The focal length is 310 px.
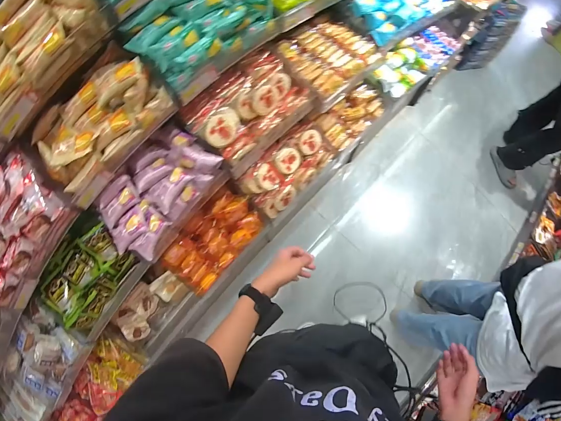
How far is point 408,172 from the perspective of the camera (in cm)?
160.5

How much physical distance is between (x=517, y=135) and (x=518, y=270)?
3.673ft

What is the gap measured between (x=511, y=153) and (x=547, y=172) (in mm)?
519

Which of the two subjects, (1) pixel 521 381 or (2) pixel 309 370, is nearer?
(2) pixel 309 370

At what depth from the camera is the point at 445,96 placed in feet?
5.462

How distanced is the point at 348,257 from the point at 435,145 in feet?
2.819

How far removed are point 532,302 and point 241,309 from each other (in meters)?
0.666

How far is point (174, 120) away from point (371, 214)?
45.58 inches

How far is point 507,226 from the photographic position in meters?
1.533

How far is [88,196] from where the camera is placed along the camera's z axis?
56.2cm

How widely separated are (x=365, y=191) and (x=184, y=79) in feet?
3.948

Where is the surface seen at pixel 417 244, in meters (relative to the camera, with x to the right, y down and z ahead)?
(0.729, 0.171, 1.525)

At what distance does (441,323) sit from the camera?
0.955 meters

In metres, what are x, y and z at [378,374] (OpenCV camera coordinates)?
(0.182, 0.310, 0.505)

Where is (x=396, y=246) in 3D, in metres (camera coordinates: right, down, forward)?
(0.609, 0.182, 1.532)

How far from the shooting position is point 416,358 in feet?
4.093

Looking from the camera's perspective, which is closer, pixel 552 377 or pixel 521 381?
pixel 552 377

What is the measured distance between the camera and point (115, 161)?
22.74 inches

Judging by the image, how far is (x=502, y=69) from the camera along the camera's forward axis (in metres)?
1.773

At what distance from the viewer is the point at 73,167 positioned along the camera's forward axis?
52.9 centimetres
